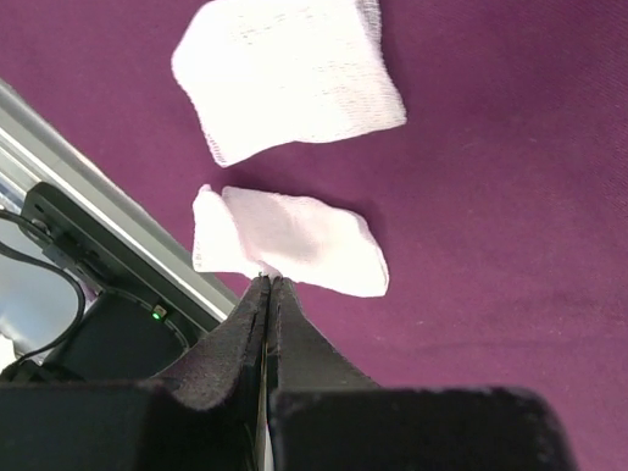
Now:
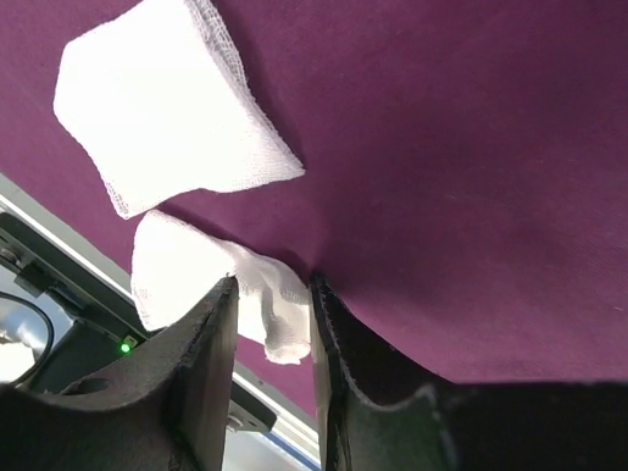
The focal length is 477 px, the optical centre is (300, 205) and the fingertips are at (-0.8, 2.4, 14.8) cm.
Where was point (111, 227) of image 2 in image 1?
[173, 190]
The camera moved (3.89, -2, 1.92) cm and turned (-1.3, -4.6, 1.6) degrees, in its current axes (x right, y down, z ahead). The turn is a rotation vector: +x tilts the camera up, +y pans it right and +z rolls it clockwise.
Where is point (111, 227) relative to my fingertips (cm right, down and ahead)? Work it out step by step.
Match in image 1: (173, 190)
Lens distortion: small
With the camera's turn undone = (173, 190) rotated by (1.3, 4.6, -1.6) degrees = (213, 182)
Shift in x = 213 - 111 = 102 px
Pixels from centre = 213 - 300 = -87 px
Depth = (focal length · move right - pixels from centre · move ahead) / shift = (477 · 3.89 - (-87) · 1.92) / 102 = (1855.53 - (-167.04)) / 102 = 2022.57 / 102 = 19.8 cm
Right of the camera = (x - centre x) · depth / focal length = (111 - 300) · 19.8 / 477 = -7.8 cm
Down from the camera = (y - centre y) · depth / focal length = (227 - 205) · 19.8 / 477 = 0.9 cm
From the fingertips = (right, down, depth) - fingertips = (-7.8, 0.9, 19.8) - (-0.8, 2.4, 14.8) = (-7.0, -1.5, 5.0) cm
Between the fingers? no
